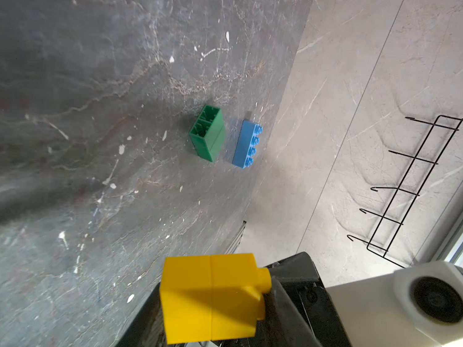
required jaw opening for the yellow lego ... 4 centimetres.
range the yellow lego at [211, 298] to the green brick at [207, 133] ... 12 centimetres.
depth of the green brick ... 17 centimetres.
